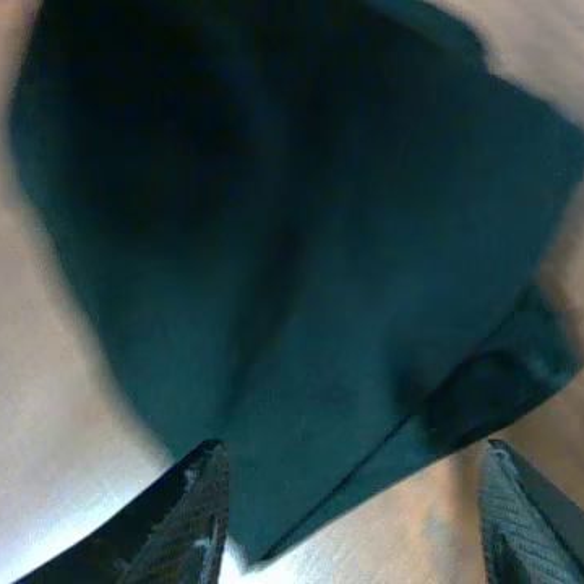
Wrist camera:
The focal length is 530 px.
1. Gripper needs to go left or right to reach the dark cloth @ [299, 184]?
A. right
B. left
B
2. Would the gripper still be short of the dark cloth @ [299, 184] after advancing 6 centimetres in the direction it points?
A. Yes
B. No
A
